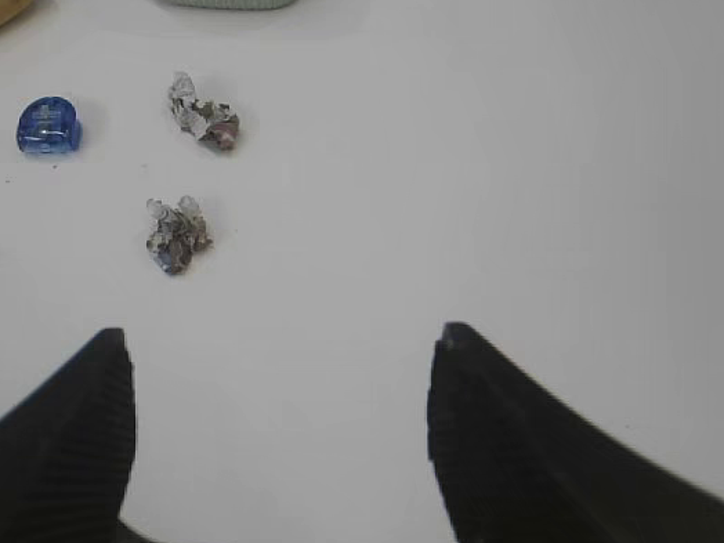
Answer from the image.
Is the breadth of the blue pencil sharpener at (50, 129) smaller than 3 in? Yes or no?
yes
